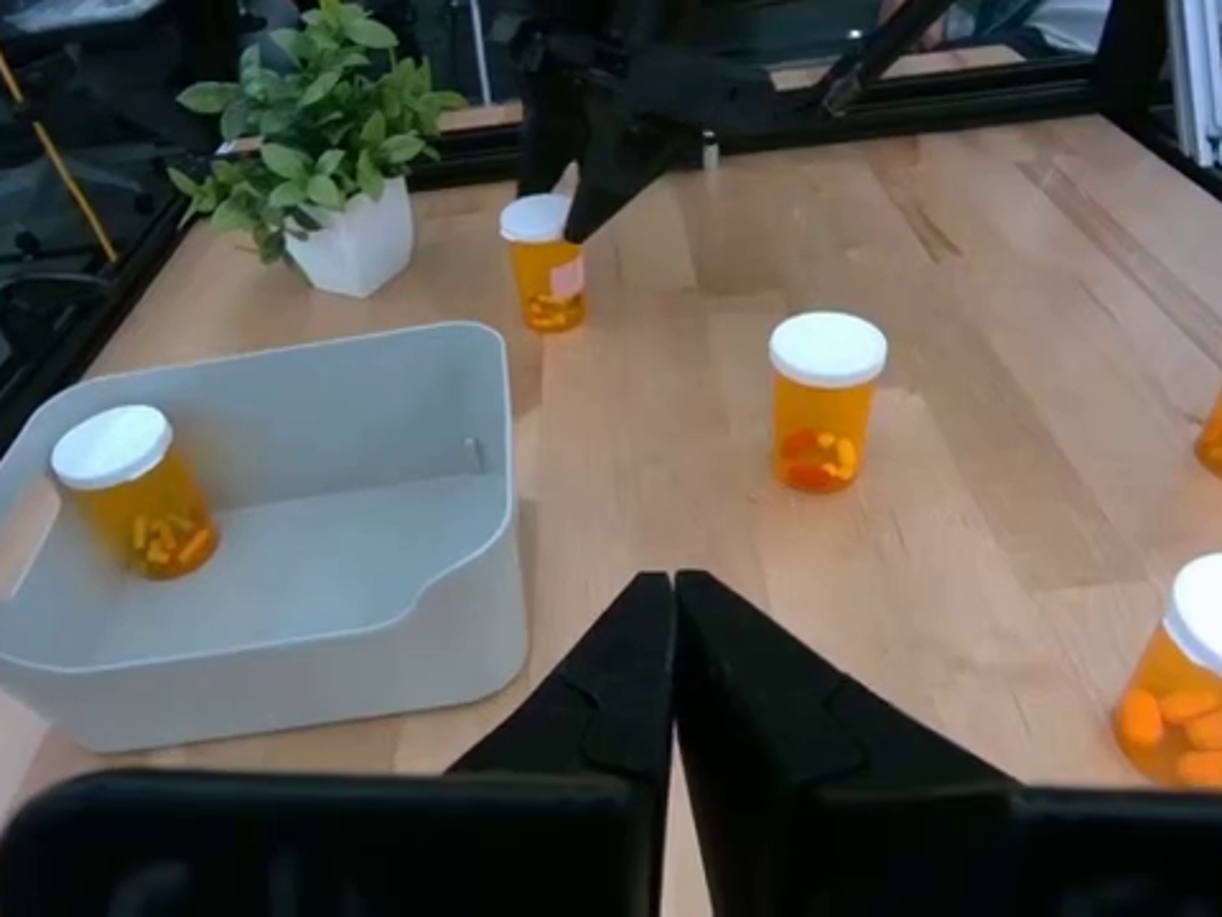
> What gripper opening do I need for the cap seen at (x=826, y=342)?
The physical width of the cap seen at (x=826, y=342) comes out to 4.6 cm.
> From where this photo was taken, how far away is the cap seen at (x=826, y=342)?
Judging by eye, the cap seen at (x=826, y=342) is 33.3 cm from the camera.
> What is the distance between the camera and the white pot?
Relative to the camera, the white pot sits at a depth of 49.5 cm.
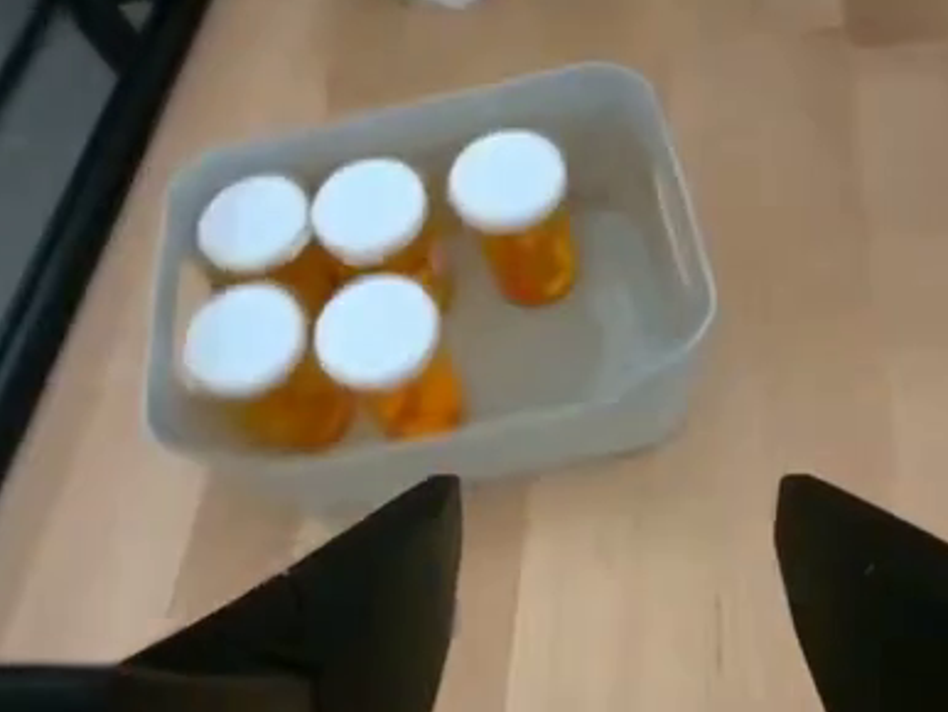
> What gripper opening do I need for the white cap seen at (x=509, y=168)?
The physical width of the white cap seen at (x=509, y=168) comes out to 4.5 cm.
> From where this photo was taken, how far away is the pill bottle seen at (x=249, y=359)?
Judging by eye, the pill bottle seen at (x=249, y=359) is 28.2 cm from the camera.
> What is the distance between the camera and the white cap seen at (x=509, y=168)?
Relative to the camera, the white cap seen at (x=509, y=168) sits at a depth of 30.0 cm.
